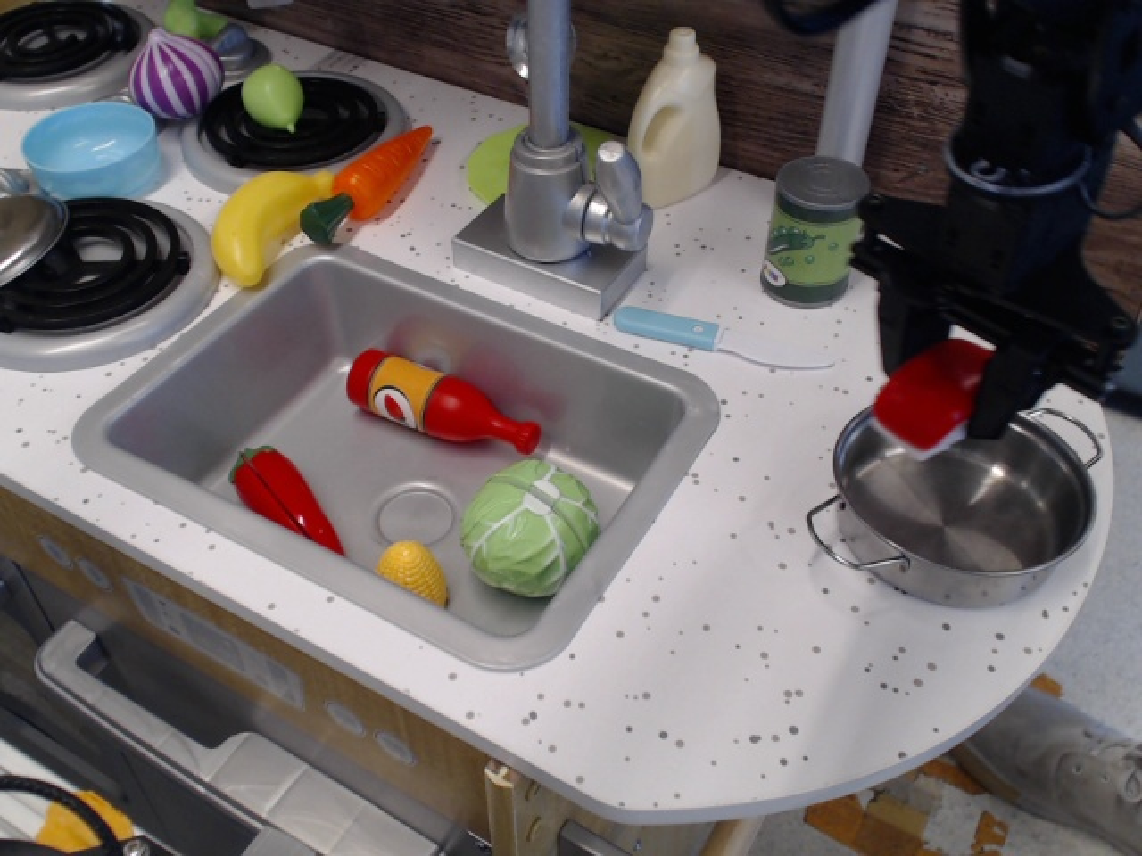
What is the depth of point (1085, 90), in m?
0.295
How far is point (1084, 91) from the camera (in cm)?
29.5
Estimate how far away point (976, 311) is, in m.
0.370
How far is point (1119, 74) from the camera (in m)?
0.284
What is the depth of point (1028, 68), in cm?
29.3
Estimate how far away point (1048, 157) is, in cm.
30.5
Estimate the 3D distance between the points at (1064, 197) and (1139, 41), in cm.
4.7
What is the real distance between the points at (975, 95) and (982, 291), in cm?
6.6
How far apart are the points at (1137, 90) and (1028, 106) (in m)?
0.030
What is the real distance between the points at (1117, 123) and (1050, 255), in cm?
5.5
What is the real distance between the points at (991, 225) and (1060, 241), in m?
0.033
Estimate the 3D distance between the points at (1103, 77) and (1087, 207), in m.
0.076
